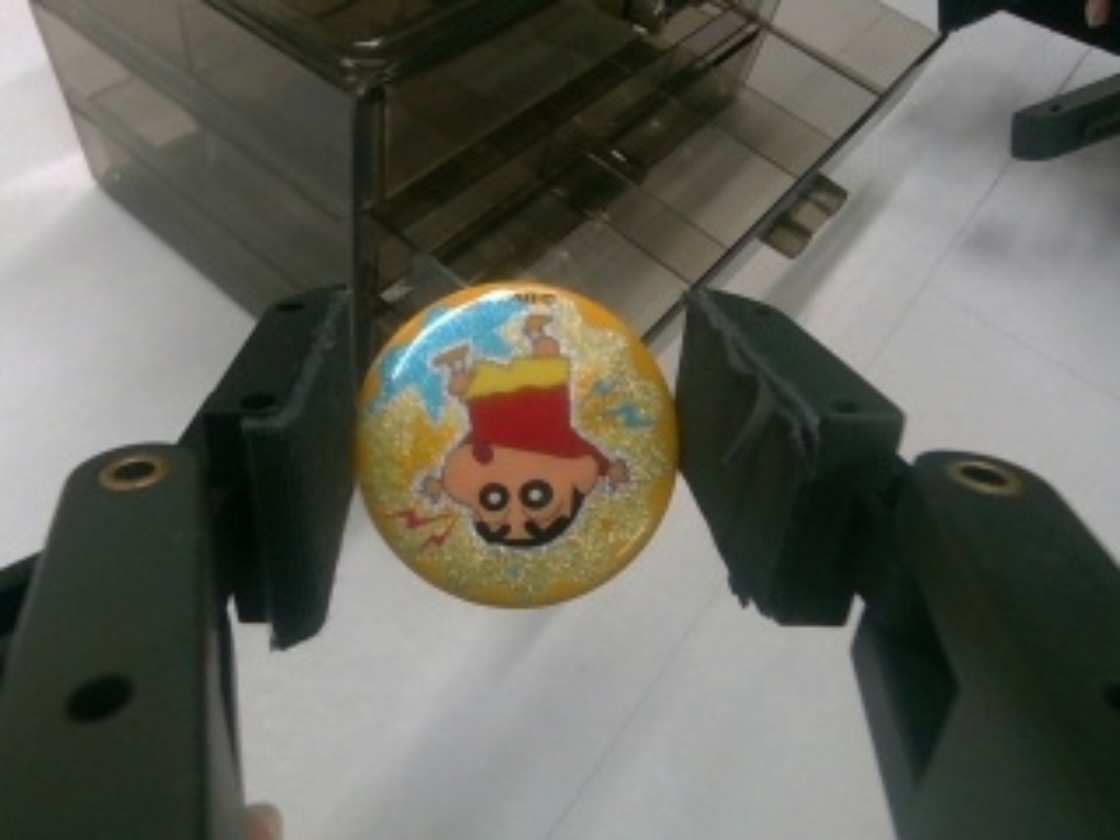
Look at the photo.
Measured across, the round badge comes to four centimetres.
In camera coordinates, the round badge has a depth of nine centimetres.
